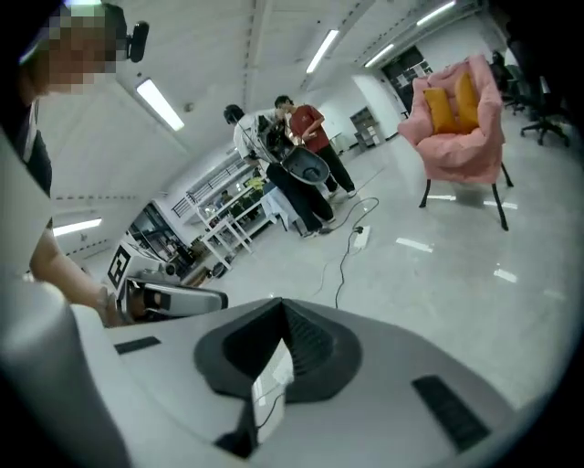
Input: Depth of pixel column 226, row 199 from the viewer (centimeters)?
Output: Pixel column 226, row 199 sits about 317.9 centimeters away.
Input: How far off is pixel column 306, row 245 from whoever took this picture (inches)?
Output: Around 58.1 inches.
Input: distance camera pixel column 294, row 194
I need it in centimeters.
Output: The depth is 135.7 centimeters.
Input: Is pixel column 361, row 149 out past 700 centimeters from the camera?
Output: No
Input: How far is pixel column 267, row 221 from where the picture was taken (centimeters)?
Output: Roughly 344.5 centimeters from the viewpoint.
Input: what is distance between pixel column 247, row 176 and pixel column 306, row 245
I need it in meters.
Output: About 2.585 meters apart.
